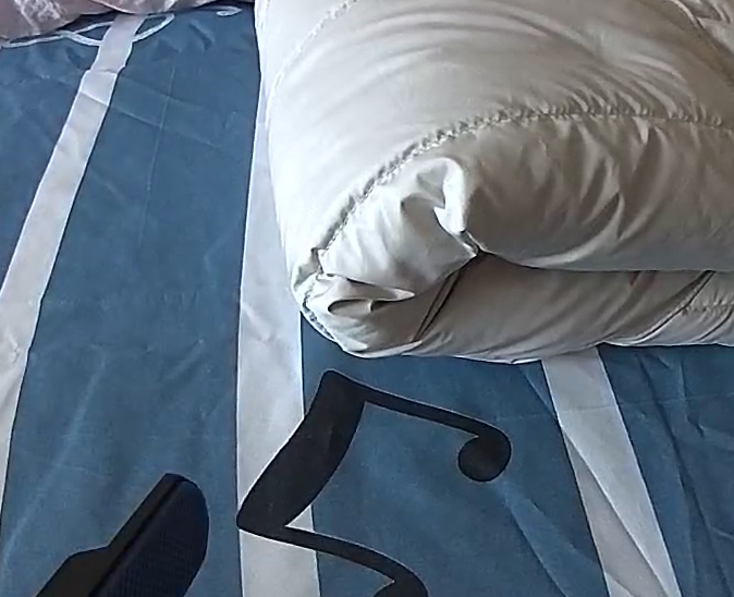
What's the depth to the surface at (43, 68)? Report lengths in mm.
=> 444
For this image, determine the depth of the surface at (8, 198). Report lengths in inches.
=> 13.8
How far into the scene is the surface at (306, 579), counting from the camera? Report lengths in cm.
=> 22.4
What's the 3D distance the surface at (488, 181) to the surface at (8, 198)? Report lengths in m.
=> 0.302
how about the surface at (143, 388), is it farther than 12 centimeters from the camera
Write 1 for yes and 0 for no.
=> 1
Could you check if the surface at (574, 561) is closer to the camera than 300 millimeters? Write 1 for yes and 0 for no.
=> 1
